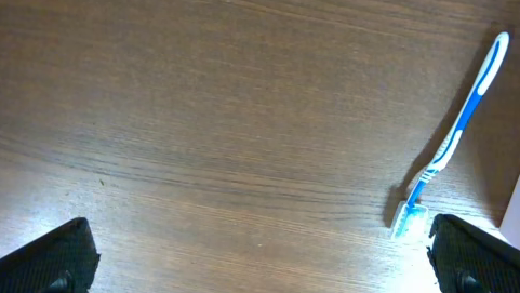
the blue toothbrush at pixel <411, 216> left-right relation to gripper: right
remaining end effector advance to the blue toothbrush at pixel <411, 216>: 16.0 centimeters
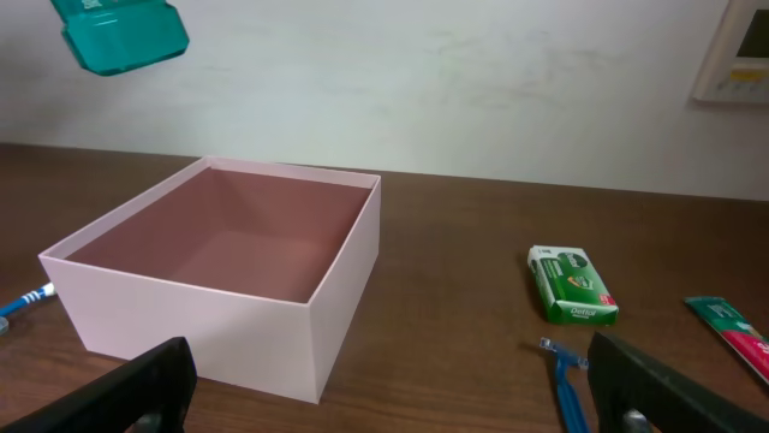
the teal Listerine mouthwash bottle at pixel <124, 34> left-right relation to gripper: left
remaining end effector advance to the teal Listerine mouthwash bottle at pixel <124, 34>: 21.0 centimeters
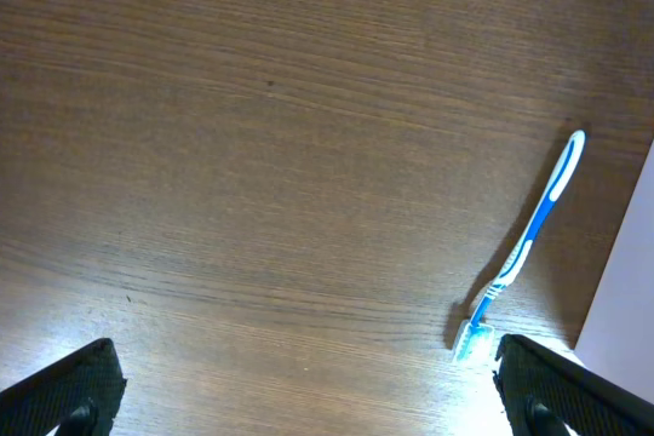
the blue toothbrush at pixel <475, 338> left-right relation to gripper: right
remaining end effector advance to the blue toothbrush at pixel <475, 338>: 15.9 centimeters
